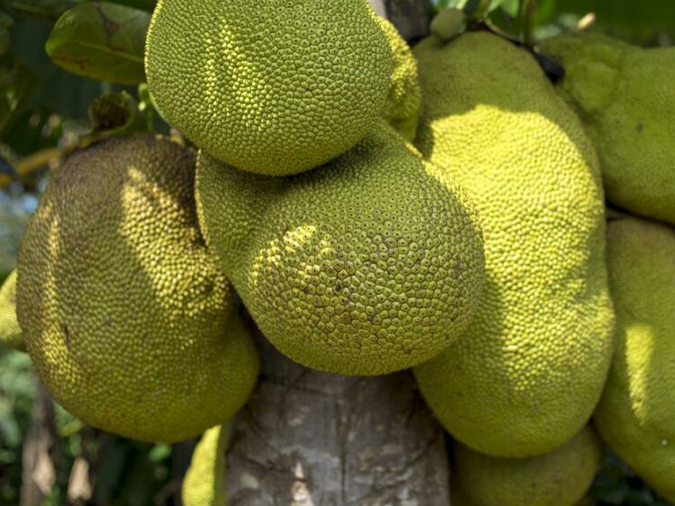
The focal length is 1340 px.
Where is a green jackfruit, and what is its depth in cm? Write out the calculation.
Location: (525, 249)
Opposite edges: (494, 36), (536, 451)
Span in the image = √((536 - 494)² + (451 - 36)²) = 417 px
Actual span ≈ 44.2 cm
Distance = focal length · actual span / span in the image = 1340 · 44.2 / 417 = 142.0 cm
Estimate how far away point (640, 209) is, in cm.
158.1
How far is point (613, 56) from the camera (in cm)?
163.8
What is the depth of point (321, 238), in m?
1.246
